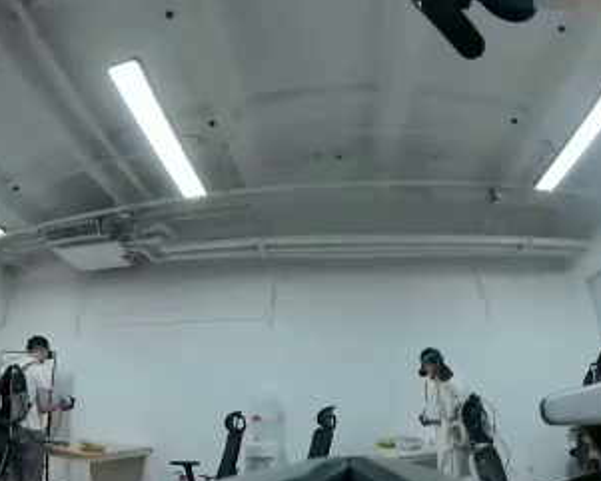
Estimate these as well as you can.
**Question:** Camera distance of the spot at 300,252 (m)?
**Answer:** 2.977 meters.

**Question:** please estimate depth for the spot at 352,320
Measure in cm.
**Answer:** 295.3 centimeters.

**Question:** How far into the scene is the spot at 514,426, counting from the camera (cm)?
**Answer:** 215.3 centimeters.

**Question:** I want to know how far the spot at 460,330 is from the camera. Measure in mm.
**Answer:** 2759 millimeters.

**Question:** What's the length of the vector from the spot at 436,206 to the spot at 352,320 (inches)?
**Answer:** 68.6 inches.

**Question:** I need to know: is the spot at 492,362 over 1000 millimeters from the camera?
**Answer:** Yes.

